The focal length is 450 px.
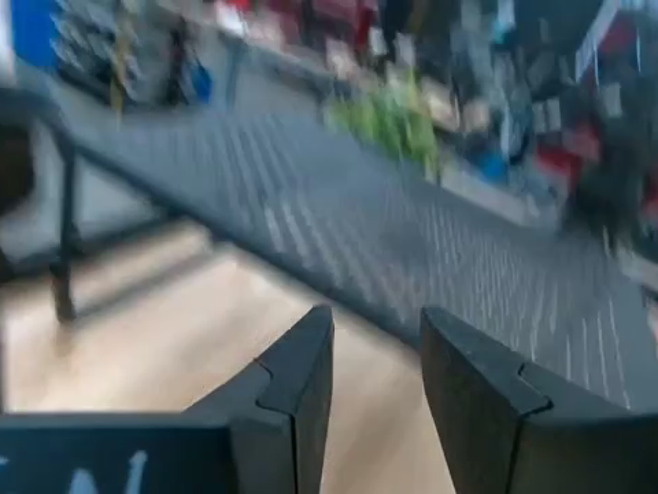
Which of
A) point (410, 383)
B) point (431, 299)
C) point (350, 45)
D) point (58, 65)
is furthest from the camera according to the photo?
point (58, 65)

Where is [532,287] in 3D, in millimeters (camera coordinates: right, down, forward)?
(116, 23, 248)

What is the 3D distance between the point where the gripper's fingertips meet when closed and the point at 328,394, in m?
0.024

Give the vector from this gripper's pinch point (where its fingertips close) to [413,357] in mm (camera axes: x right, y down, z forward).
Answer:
(22, 24, 69)

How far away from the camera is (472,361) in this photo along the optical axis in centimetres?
7.3

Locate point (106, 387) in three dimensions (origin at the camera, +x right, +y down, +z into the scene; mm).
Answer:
(-134, 85, 268)

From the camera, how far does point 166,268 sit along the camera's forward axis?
37.9 cm

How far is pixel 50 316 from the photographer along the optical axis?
300 mm

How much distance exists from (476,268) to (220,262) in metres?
0.243

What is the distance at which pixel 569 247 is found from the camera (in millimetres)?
328

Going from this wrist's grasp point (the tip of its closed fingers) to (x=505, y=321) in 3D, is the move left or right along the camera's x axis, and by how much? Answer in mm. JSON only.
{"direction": "right", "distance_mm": 70}

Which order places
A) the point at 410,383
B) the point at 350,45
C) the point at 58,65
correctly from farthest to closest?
the point at 58,65 → the point at 350,45 → the point at 410,383

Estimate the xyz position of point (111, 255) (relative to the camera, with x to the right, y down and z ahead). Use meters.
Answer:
(-0.180, 0.007, 0.369)

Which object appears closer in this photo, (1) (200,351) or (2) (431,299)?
(2) (431,299)

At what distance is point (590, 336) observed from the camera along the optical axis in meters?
0.215

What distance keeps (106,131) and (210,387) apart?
169 mm

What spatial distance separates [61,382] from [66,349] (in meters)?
0.026

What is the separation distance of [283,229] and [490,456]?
6.39 inches

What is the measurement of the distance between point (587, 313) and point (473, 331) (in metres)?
0.189

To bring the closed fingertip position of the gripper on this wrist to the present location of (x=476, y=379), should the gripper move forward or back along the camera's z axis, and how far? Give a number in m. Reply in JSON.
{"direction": "back", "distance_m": 0.039}

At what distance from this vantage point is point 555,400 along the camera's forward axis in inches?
2.37

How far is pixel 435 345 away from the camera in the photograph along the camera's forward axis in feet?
0.292

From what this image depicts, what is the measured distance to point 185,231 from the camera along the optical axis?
432 mm

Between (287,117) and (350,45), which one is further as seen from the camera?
(350,45)

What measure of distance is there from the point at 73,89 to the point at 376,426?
129.09 inches

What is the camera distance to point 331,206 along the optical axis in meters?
0.257
